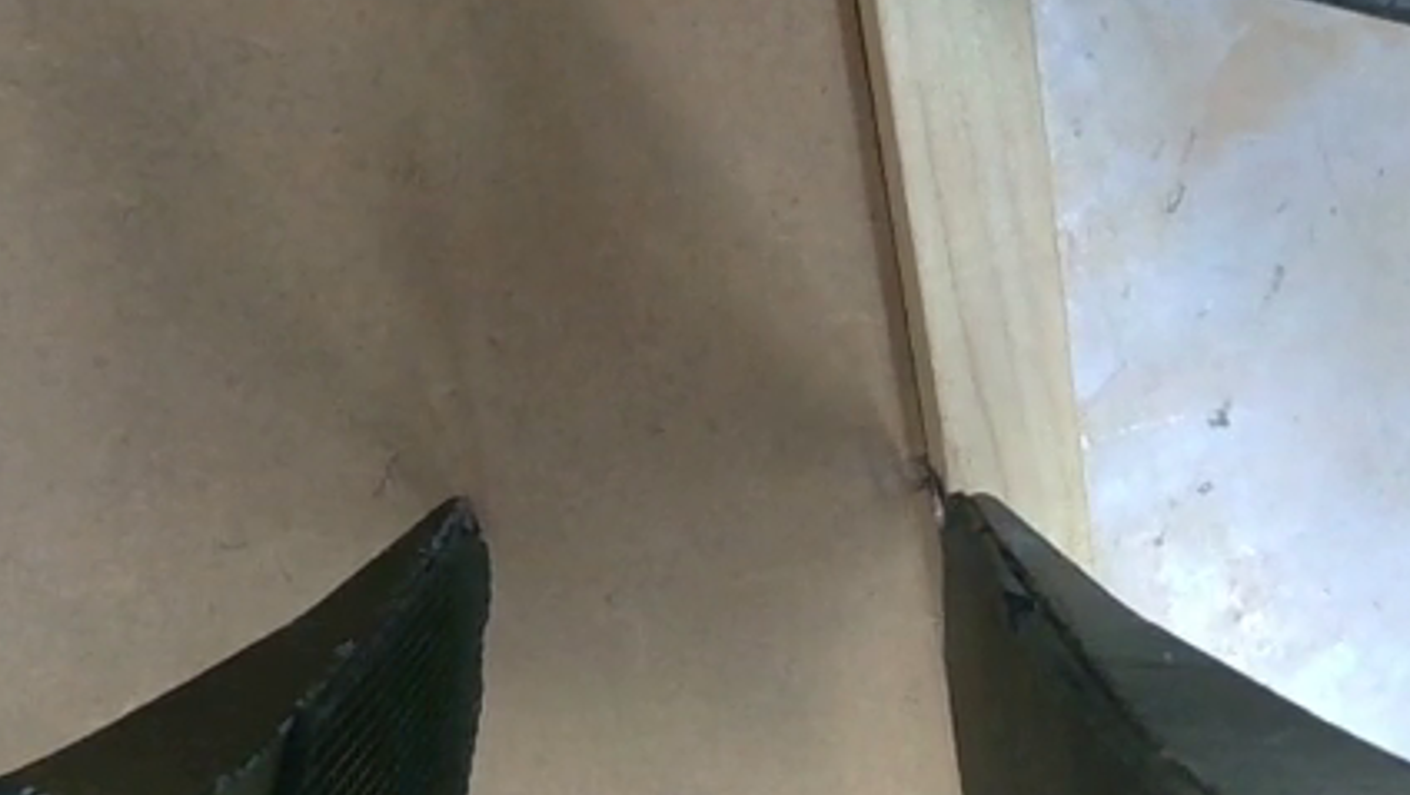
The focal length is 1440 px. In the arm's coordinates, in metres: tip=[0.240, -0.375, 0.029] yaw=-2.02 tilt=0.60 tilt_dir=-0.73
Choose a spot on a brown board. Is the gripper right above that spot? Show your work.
Brown board: pixel (78, 114)
Where the gripper would land: (699, 498)
Offset right in the picture: about -0.059 m
Offset up in the picture: about 0.042 m
Picture right, in the arm's axes = (cos(yaw), sin(yaw)) = (cos(-2.02), sin(-2.02)) = (-0.434, -0.901)
Picture up, in the arm's axes = (-sin(yaw), cos(yaw)) = (0.901, -0.434)
Move = offset right * picture right + offset up * picture up = -0.059 * (-0.434, -0.901) + 0.042 * (0.901, -0.434) = (0.063, 0.035) m
New position = tip + move = (0.240, -0.375) + (0.063, 0.035) = (0.303, -0.340) m
Distance to move = sqrt(0.063^2 + 0.035^2) = 0.072 m
Lined up (within 0.02 m)? 0.072 >= 0.02, so no
